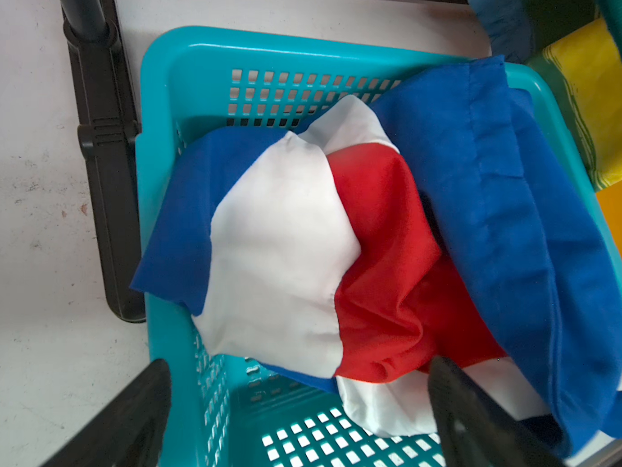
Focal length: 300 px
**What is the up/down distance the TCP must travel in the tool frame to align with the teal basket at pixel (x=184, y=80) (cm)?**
up: 6.9 cm

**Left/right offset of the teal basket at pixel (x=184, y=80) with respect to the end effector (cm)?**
left: 6.9 cm

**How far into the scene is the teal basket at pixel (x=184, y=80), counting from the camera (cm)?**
17.9 cm

